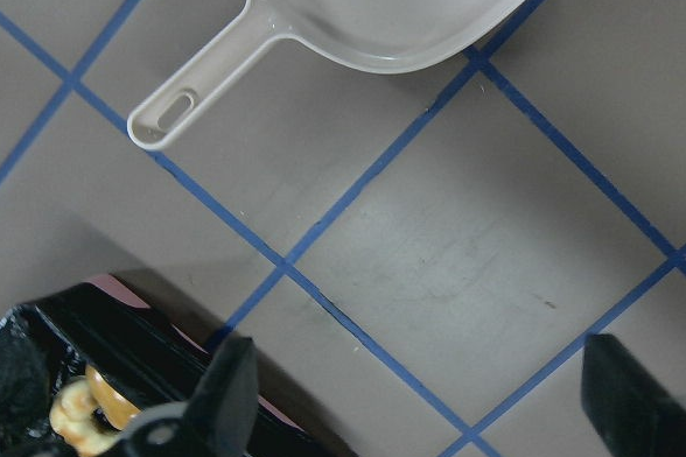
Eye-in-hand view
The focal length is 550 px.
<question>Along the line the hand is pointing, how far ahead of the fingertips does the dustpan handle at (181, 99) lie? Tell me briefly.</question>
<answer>Roughly 23.6 cm ahead of the tips.</answer>
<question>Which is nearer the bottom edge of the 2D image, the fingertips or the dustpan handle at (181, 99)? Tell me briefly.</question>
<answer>The fingertips are closer to the bottom edge than the dustpan handle at (181, 99).</answer>
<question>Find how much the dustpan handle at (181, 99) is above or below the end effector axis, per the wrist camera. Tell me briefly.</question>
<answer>Approximately 6.8 cm up.</answer>
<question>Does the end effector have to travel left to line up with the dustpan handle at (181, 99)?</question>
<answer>yes</answer>
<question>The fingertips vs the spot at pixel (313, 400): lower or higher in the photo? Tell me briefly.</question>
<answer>The fingertips are higher in the photo.</answer>
